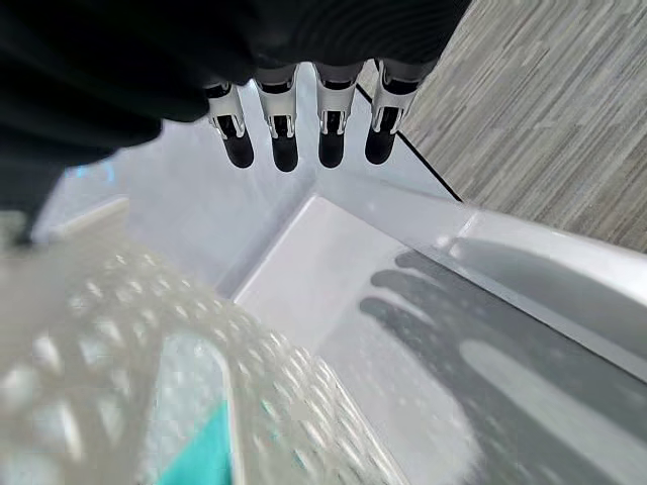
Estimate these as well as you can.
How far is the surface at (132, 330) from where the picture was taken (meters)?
Somewhere near 0.170 meters.
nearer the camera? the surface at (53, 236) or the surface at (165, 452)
I'd say the surface at (165, 452).
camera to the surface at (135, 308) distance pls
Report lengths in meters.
Roughly 0.185 meters from the viewpoint.
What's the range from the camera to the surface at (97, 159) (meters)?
About 0.093 meters.
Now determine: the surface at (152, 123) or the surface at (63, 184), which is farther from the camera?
the surface at (63, 184)
